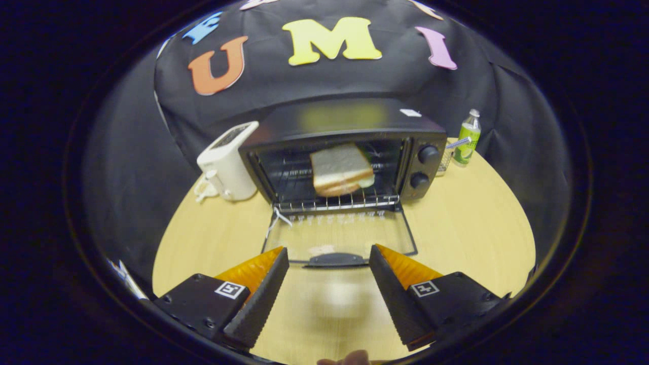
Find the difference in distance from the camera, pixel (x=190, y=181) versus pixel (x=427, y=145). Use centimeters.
39.8 centimetres
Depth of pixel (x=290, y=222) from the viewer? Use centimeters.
31.9 centimetres
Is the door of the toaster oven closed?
No, it is open.
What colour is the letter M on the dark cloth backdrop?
Yellow
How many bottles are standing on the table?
There is one bottle on the table.
